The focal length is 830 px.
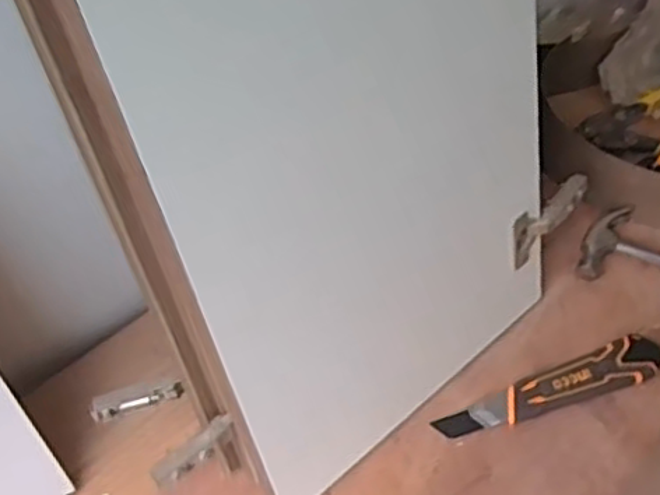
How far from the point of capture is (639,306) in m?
0.84

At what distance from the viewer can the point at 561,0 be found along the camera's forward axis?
1104mm

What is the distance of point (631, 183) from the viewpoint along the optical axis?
2.859ft

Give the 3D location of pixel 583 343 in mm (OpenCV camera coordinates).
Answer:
(254, 96, 817)

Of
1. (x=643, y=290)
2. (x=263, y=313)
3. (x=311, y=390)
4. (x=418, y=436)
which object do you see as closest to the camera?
(x=263, y=313)

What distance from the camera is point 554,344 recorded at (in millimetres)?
813

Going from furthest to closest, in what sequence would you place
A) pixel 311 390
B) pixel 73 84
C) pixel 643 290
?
pixel 643 290, pixel 311 390, pixel 73 84

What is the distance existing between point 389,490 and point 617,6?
0.71 m

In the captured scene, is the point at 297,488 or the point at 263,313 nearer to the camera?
the point at 263,313

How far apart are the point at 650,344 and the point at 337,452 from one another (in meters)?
0.32

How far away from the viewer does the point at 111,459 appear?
0.74 m

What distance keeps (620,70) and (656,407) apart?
0.45 meters

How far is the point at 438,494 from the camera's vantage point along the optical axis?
2.346 ft

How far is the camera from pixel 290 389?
64.3cm

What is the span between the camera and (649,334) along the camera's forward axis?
32.04 inches

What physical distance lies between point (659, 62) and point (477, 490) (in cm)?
60.9

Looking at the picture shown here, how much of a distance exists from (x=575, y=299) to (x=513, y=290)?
91mm

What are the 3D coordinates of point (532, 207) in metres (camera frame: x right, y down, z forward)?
(0.186, -0.037, 0.754)

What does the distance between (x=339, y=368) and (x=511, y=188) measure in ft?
0.71

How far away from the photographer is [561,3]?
43.32 inches

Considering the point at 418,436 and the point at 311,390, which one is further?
the point at 418,436

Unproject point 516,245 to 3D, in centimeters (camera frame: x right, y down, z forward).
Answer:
(17.4, -0.2, 76.3)

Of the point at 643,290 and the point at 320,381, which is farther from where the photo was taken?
the point at 643,290
